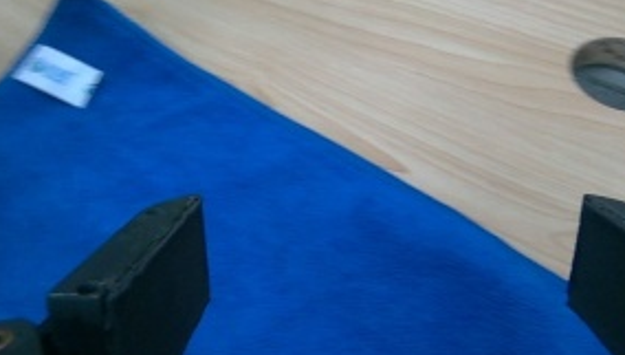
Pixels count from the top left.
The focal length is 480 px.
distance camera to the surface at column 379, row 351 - 16 centimeters
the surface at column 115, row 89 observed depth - 25 centimeters
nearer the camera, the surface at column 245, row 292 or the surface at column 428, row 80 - the surface at column 245, row 292
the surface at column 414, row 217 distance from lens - 19 centimeters
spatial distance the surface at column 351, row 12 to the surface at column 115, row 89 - 13 centimeters
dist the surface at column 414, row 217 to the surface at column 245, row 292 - 7 centimeters
